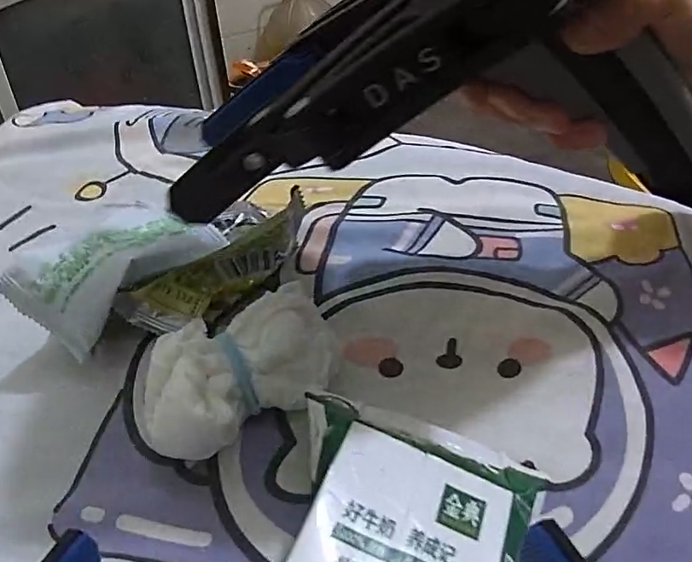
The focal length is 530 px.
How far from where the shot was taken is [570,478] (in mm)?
163

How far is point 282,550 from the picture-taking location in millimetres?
147

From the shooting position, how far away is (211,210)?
0.557 ft

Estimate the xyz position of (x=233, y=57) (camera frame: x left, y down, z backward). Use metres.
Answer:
(0.383, -0.822, -1.748)

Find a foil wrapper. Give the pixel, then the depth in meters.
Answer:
(217, 281), 0.223 meters

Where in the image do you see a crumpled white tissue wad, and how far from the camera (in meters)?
(223,367), 0.171 meters

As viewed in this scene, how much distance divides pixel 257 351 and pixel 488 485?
90 mm

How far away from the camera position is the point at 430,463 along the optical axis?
142 millimetres

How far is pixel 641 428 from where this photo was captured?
17.6 centimetres

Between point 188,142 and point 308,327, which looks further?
point 188,142

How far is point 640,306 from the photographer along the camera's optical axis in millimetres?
226

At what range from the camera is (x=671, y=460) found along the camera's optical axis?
16.3 cm

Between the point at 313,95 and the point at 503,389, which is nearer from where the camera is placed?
the point at 313,95

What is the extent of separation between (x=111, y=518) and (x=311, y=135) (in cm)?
14.0

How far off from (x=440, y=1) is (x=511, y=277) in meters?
0.155

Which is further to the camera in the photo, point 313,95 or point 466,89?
point 466,89

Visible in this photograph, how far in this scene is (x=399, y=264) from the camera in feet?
0.835

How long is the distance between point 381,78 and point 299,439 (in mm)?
125

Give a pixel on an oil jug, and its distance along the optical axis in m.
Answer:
(293,18), 1.610 m

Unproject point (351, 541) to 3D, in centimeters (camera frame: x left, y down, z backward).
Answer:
(-0.2, 6.4, -11.8)
